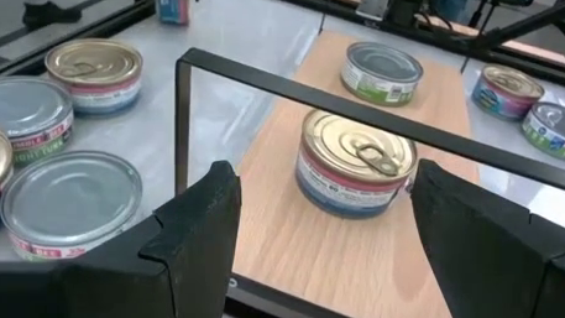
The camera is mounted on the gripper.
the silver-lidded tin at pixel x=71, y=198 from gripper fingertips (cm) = 23.4
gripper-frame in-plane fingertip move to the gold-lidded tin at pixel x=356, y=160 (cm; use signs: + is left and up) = [-3.7, -7.1]
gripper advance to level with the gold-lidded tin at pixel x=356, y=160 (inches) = 6.2
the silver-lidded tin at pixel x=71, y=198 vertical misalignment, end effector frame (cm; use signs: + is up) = -9.3
